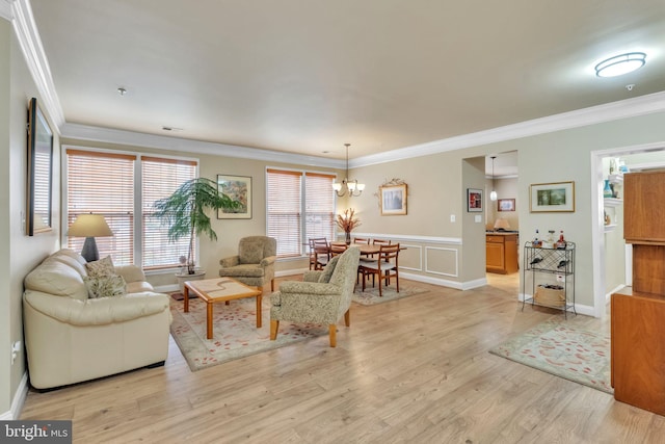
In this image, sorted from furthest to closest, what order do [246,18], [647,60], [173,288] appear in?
[173,288], [647,60], [246,18]

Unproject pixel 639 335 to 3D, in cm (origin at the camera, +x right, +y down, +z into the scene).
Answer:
(214, 79, 221)

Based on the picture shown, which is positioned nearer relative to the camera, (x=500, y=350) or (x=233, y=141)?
(x=500, y=350)

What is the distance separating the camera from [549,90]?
351 centimetres

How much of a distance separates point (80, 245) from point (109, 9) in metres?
4.06

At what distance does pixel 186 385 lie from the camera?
8.32ft

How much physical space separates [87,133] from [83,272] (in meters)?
2.71

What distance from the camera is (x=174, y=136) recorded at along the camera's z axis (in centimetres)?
546

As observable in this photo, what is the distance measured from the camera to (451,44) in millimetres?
2553

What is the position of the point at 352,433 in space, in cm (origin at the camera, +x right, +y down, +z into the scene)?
(13, 131, 196)

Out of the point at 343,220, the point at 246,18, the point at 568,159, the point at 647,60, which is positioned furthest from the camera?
the point at 343,220

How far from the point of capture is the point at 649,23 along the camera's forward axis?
2279 mm

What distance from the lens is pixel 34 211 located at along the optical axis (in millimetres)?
2691

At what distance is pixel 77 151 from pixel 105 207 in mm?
908

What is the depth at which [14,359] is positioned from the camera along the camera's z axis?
2.10 metres

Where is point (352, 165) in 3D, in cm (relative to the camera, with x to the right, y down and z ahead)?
(50, -138, 779)

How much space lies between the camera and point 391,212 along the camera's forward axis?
6.87m

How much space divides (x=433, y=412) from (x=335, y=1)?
280 cm

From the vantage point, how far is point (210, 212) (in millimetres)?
5957

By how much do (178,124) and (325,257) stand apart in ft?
11.4

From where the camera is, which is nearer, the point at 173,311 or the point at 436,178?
the point at 173,311

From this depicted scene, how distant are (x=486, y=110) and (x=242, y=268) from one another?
419 cm

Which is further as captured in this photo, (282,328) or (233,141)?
(233,141)
